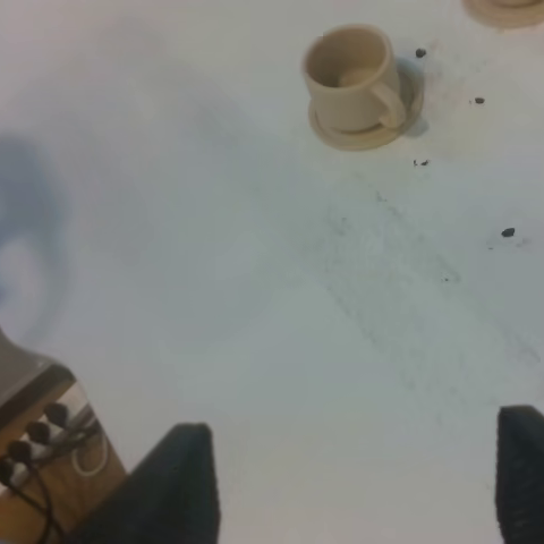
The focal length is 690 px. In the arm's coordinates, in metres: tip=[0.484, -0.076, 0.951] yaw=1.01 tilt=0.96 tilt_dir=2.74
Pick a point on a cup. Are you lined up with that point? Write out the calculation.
Cup: pixel (348, 74)
Going straight down, the gripper lands: below the picture
Offset right in the picture: about -0.019 m
Offset up in the picture: about 0.294 m
Picture right, in the arm's axes = (cos(yaw), sin(yaw)) = (cos(1.01), sin(1.01)) = (0.532, 0.847)
Picture up, in the arm's axes = (-sin(yaw), cos(yaw)) = (-0.847, 0.532)
Move = offset right * picture right + offset up * picture up = -0.019 * (0.532, 0.847) + 0.294 * (-0.847, 0.532) = (-0.259, 0.140) m
Goal = tip + move = (0.484, -0.076) + (-0.259, 0.140) = (0.225, 0.064) m
Length of the move = sqrt((-0.259)^2 + 0.140^2) = 0.294 m
Lined up (within 0.02 m)? 0.294 >= 0.02, so no
